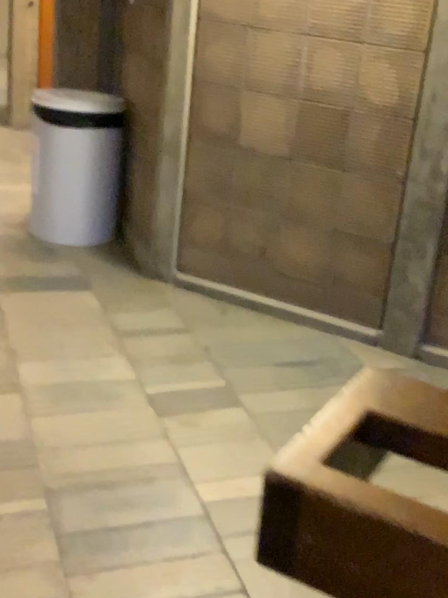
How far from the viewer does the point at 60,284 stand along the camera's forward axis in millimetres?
3920

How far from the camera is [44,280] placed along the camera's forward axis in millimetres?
3953

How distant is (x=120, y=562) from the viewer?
7.17ft

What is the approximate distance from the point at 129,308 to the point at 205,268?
43 centimetres

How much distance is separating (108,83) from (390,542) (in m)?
4.22

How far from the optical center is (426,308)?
3.41 meters

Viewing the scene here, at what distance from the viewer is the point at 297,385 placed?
3.19m

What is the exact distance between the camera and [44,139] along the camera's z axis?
429 cm

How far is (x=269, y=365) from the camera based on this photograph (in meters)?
3.32

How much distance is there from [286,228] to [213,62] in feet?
2.51

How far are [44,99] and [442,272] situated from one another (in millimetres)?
2162

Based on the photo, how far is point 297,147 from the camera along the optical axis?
139 inches

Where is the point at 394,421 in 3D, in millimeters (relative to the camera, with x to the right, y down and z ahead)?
(200, 144, 1012)

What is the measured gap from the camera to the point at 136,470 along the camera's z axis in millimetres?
2584

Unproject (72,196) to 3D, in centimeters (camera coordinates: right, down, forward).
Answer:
(-75, -51, 433)

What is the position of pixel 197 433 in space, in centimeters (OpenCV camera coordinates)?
(-8, 43, 281)

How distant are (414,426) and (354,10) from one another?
259 cm
